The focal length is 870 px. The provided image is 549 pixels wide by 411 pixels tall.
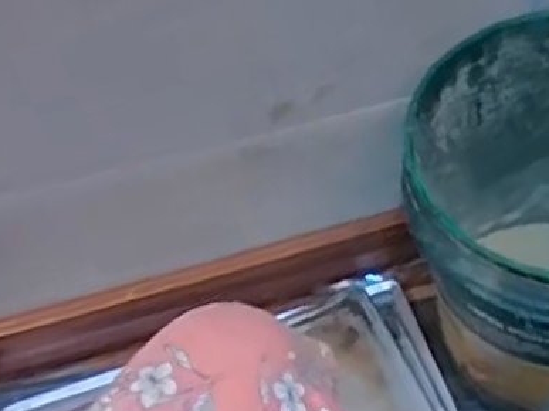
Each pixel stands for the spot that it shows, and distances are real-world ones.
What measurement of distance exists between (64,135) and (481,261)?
0.40m

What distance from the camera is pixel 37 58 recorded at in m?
0.74

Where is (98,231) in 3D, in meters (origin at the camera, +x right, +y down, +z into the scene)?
(-0.170, 0.026, 0.888)

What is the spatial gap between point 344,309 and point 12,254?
0.34 m

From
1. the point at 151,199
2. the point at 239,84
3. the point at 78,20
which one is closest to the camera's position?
the point at 78,20

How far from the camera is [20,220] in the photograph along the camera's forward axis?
0.87 meters

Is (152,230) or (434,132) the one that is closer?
(434,132)

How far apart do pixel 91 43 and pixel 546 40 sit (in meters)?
0.39

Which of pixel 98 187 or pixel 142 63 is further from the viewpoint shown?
pixel 98 187

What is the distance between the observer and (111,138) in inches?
32.25

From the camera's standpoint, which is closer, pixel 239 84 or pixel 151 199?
pixel 239 84

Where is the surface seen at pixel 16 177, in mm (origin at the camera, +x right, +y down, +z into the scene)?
(-233, -25, 842)

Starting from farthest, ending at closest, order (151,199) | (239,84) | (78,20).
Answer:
1. (151,199)
2. (239,84)
3. (78,20)

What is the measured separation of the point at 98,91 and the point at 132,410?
353 mm

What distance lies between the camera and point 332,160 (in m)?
0.86

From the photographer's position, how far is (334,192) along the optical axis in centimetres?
88.5

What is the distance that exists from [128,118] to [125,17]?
0.381 ft

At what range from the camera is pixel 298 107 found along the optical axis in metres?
0.80

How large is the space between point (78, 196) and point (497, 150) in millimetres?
410

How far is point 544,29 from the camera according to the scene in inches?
29.39

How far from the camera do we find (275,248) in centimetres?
92.4

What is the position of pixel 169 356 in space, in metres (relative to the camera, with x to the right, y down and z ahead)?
(-0.063, 0.093, 0.545)

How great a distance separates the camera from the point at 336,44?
2.553ft
